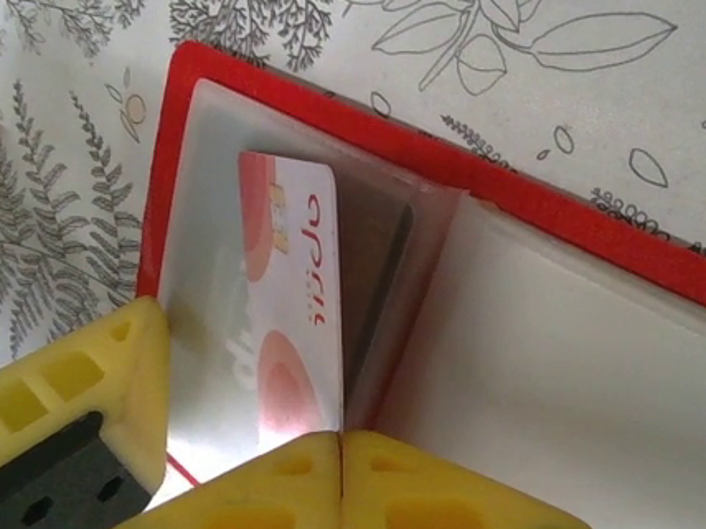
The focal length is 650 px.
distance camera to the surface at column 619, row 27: 0.095 metres
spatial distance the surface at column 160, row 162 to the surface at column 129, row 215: 0.025 metres
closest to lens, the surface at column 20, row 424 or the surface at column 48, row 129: The surface at column 20, row 424
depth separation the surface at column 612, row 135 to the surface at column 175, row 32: 0.048 metres
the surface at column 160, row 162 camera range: 0.149 metres
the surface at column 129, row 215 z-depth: 0.167 metres
